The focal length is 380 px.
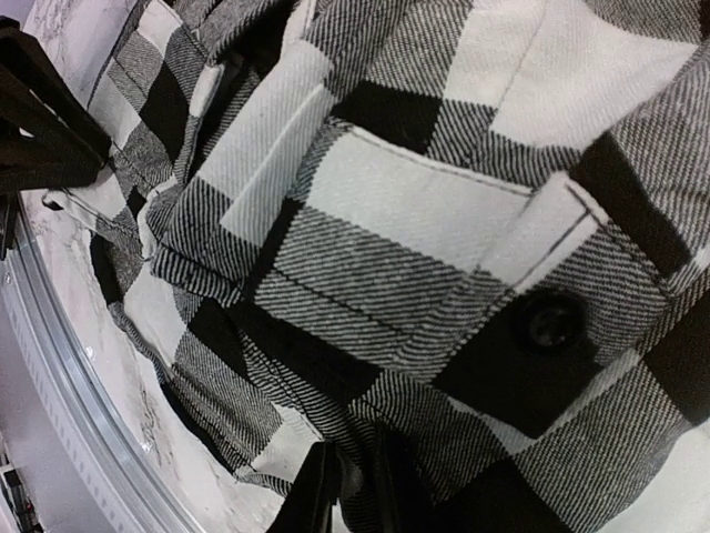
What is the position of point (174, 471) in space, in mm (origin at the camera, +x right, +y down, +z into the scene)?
(-77, 94, 143)

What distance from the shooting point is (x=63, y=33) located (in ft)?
0.67

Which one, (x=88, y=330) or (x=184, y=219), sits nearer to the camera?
(x=184, y=219)

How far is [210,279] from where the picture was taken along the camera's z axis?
0.09 metres

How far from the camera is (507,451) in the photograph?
72 mm

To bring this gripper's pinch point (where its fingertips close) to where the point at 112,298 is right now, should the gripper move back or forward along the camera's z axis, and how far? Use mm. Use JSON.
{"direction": "forward", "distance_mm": 44}

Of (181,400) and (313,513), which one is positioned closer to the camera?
(313,513)

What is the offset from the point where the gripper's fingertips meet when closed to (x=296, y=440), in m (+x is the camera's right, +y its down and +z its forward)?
(-0.015, -0.003, 0.004)

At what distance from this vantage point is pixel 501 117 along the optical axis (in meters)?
0.06

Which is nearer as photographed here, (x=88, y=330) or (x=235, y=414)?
(x=235, y=414)

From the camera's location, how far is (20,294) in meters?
0.24

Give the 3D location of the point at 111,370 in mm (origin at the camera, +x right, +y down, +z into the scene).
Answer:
(-118, 54, 162)

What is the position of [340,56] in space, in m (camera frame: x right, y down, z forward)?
(-0.001, -0.044, 0.073)

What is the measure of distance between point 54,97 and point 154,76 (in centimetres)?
6.5

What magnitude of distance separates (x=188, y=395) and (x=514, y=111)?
0.411 feet

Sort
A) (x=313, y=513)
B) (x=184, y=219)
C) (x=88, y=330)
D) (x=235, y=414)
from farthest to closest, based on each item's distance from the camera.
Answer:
(x=88, y=330)
(x=235, y=414)
(x=184, y=219)
(x=313, y=513)

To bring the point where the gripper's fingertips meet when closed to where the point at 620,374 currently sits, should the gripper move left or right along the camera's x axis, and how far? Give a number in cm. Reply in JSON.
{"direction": "right", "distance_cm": 5.0}

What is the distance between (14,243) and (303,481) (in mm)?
343

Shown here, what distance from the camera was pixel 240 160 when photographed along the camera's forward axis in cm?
8.0

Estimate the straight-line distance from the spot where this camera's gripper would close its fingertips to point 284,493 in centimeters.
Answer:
3.2

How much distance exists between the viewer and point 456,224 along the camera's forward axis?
6.6cm

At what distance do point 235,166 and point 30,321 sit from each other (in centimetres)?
28.4

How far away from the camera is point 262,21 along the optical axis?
8.7 centimetres

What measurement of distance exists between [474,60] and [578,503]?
9.5 centimetres

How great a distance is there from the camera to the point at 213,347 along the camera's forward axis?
10.5cm

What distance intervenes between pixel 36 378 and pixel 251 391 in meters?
0.28

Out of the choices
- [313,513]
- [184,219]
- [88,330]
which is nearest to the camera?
[313,513]
